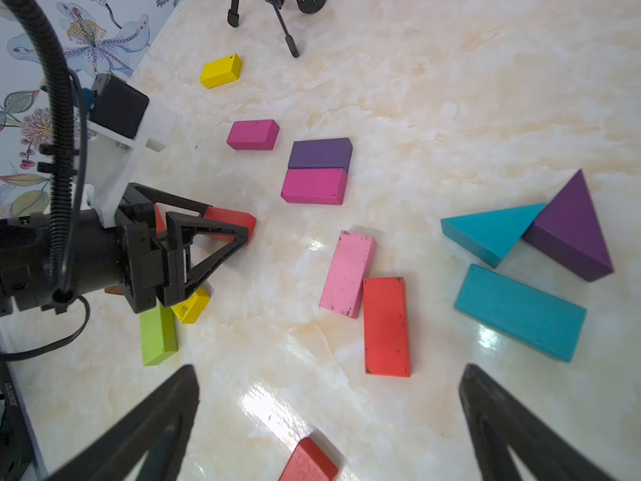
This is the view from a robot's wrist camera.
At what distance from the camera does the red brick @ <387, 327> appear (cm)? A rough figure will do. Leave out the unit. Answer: 19
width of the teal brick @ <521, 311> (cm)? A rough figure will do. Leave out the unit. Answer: 3
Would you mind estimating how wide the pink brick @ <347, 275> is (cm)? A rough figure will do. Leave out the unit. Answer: 3
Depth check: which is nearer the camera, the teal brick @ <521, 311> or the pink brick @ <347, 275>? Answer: teal brick
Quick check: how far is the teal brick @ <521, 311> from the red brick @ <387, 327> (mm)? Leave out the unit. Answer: 80
